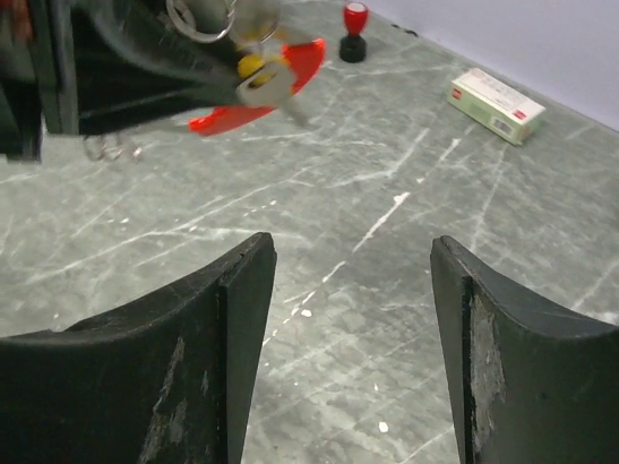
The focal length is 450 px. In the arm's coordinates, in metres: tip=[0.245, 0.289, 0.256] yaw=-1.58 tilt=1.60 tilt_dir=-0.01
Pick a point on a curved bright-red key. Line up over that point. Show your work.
Curved bright-red key: pixel (306, 59)
Where the gripper would land: (340, 425)
Gap right in the picture ≈ -0.028 m
Gap up in the picture ≈ 0.094 m
Picture right, in the arm's axes = (cos(yaw), sin(yaw)) = (cos(-1.58), sin(-1.58)) = (-0.009, -1.000)
Picture up, in the arm's axes = (-sin(yaw), cos(yaw)) = (1.000, -0.009)
Move = gap right * picture right + gap up * picture up = -0.028 * (-0.009, -1.000) + 0.094 * (1.000, -0.009) = (0.094, 0.027) m
New position = tip + move = (0.245, 0.289) + (0.094, 0.027) = (0.339, 0.316) m
Distance to move = sqrt(0.094^2 + 0.027^2) = 0.098 m
Lined up before moving (within 0.02 m)? 0.098 >= 0.02, so no
